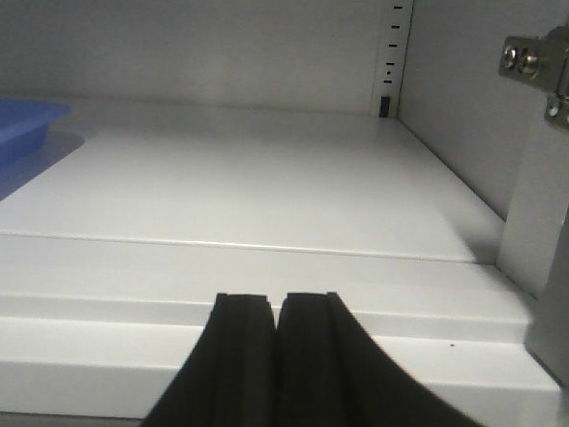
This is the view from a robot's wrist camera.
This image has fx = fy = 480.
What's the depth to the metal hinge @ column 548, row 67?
18 cm

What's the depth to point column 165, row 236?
24 cm

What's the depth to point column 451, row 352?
18 cm

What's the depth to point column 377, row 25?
53 cm

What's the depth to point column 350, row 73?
55 cm

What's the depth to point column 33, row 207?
26 cm

